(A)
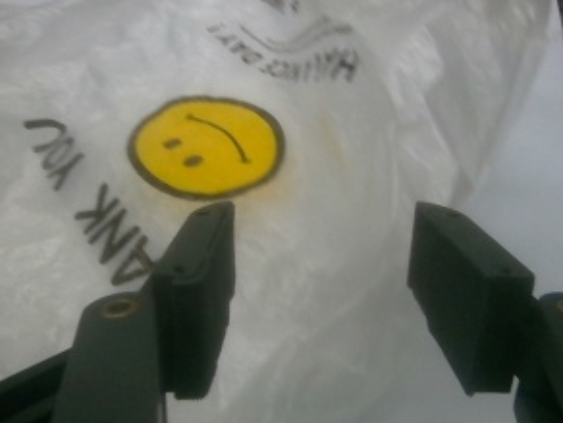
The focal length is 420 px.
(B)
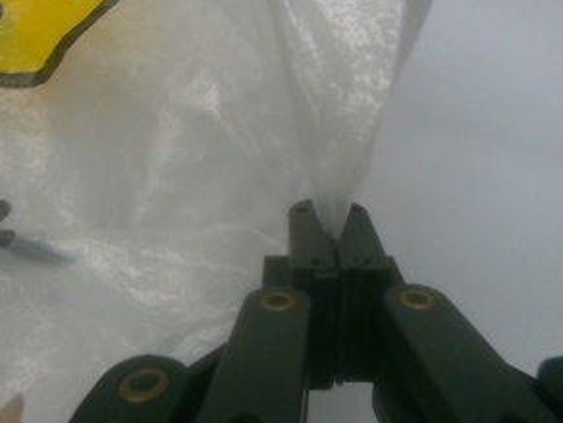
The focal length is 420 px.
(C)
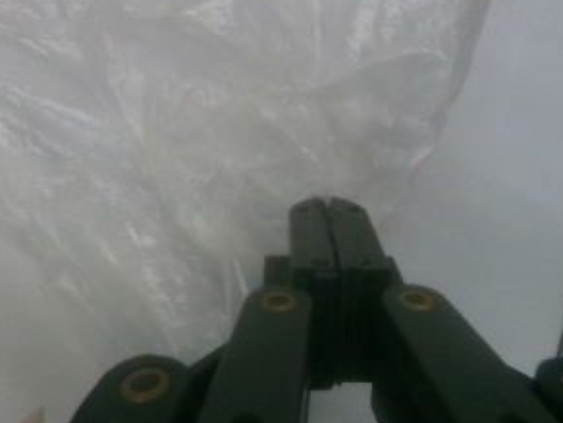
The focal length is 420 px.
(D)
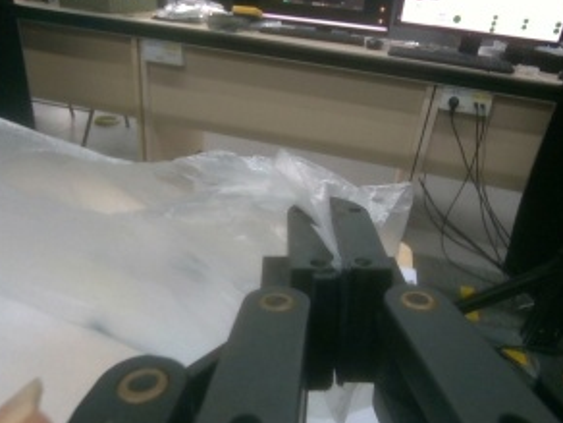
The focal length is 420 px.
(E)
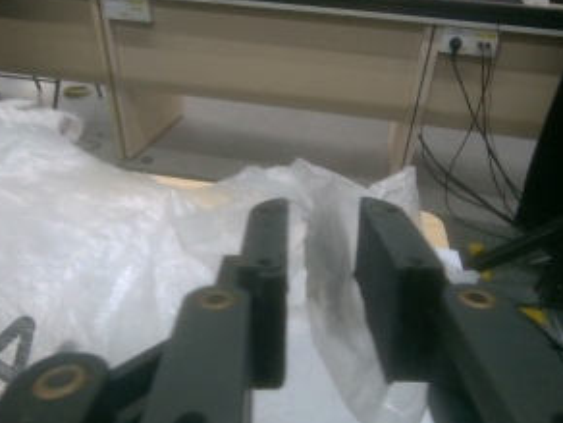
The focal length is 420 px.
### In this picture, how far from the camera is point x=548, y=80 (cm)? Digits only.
135.3

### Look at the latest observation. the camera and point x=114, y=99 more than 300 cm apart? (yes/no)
No

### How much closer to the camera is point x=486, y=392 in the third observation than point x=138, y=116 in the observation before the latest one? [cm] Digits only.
182.7

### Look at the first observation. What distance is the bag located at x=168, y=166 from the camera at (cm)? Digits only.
26.0

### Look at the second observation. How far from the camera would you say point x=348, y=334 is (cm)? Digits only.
8.1

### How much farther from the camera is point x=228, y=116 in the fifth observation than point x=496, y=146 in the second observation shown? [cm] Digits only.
222.5

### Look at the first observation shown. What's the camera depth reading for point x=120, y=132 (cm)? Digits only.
29.4

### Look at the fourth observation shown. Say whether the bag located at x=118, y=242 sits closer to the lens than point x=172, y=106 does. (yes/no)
Yes

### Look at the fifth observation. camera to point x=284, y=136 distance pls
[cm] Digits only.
222.1

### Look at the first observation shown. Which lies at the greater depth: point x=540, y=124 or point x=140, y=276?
point x=540, y=124

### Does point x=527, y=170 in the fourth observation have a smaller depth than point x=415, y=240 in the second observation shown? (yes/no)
No

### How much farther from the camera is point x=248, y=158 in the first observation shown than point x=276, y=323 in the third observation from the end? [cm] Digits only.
19.3

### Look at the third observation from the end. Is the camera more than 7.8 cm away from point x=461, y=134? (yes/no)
Yes

